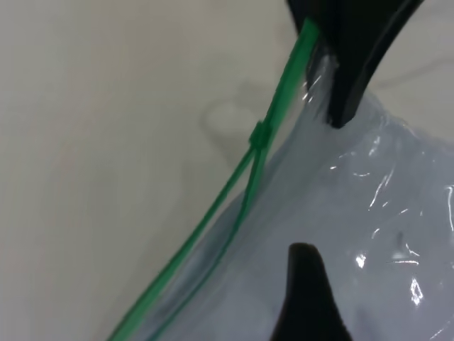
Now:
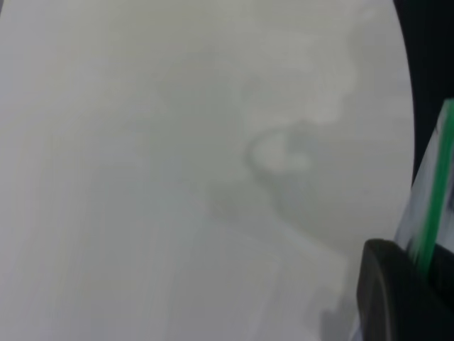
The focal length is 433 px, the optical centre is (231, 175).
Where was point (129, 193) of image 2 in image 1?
[98, 184]
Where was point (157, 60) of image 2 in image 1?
[115, 67]
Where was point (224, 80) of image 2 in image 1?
[175, 83]
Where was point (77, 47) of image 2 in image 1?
[40, 57]
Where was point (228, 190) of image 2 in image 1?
[184, 177]
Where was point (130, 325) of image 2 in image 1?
[107, 293]
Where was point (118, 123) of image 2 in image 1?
[84, 124]
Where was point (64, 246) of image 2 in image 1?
[43, 234]
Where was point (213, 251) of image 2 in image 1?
[175, 228]
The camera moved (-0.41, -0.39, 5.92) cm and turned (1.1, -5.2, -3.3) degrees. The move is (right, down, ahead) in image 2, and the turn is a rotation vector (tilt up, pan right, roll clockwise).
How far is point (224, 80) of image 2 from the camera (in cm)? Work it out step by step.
Match in image 1: (175, 83)
Lens distortion: small
Without the rotation = (175, 83) rotated by (-1.1, 5.2, 3.3) degrees = (220, 90)
Disparity in y = 90 − 80 = 10 px
Pixels from centre = 90 − 175 = -85 px
Depth = (focal length × move down − pixels from centre × move ahead) / disparity = (433 × (-0.39) − (-85) × 5.92) / 10 = (-168.87 − (-503.2)) / 10 = 334.33 / 10 = 33.4 cm
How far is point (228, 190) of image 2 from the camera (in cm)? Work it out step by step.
Match in image 1: (184, 177)
Lens distortion: small
Without the rotation = (184, 177) rotated by (-1.1, 5.2, 3.3) degrees = (223, 184)
Disparity in y = 184 − 190 = -6 px, too small to triangulate
Depth ≈ 29.6 cm
